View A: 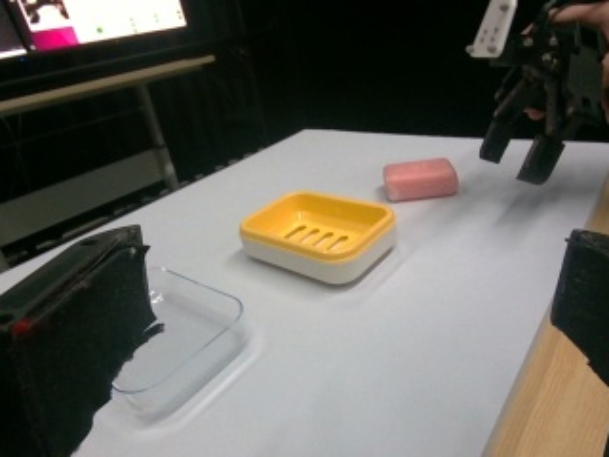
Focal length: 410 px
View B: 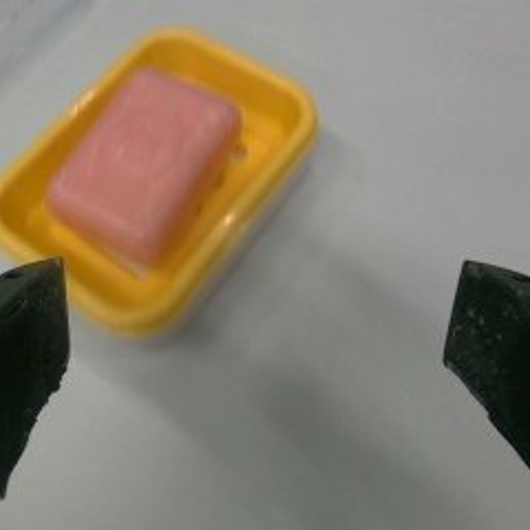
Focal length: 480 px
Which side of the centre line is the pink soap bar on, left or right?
Left

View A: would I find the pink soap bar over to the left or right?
Right

